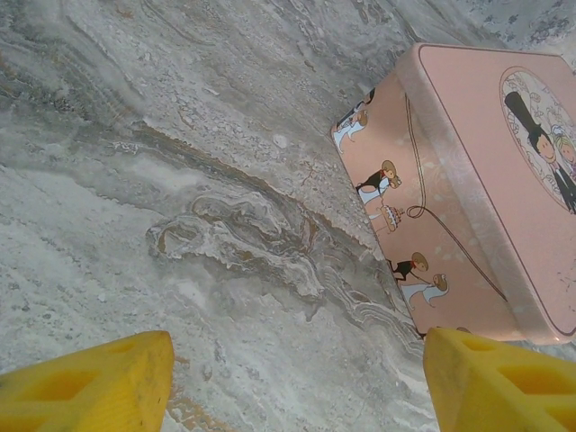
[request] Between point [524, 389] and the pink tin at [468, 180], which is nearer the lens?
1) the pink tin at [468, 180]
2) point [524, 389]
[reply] 2
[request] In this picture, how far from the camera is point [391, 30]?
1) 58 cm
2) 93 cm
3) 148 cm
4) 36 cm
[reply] 4
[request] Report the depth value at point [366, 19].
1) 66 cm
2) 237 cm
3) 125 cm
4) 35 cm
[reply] 4
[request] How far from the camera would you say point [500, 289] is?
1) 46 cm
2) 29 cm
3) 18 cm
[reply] 3
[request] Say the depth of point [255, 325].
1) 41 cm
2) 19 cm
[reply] 2
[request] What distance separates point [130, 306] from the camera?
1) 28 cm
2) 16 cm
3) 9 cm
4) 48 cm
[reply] 2
